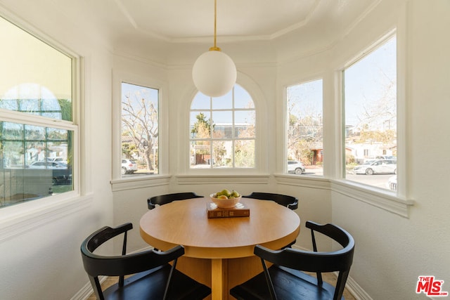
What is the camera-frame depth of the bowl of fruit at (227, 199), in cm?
160.9
